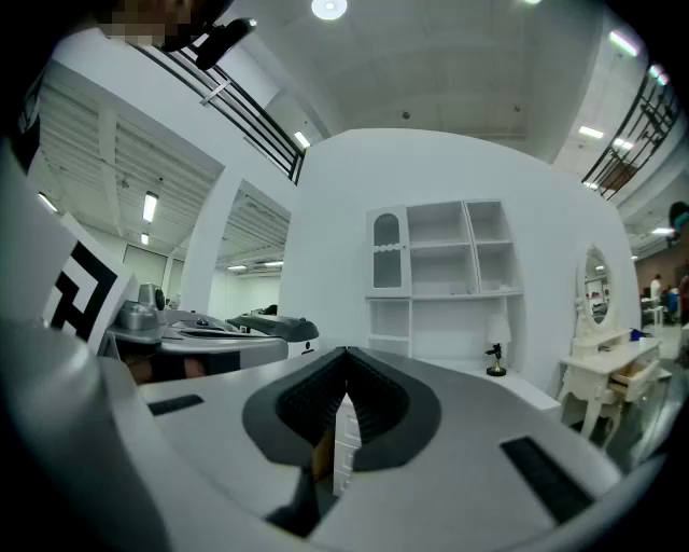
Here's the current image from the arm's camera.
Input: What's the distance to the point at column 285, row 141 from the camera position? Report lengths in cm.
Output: Around 236.8 centimeters
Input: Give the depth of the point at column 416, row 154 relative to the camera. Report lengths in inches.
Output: Around 58.2 inches
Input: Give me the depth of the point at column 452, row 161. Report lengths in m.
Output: Around 1.268 meters
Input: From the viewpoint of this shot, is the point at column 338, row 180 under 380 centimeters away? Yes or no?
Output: Yes
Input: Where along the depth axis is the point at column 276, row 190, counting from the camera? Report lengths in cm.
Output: Around 191.2 centimeters
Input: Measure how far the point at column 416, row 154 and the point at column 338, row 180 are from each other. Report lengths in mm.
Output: Around 963 millimeters
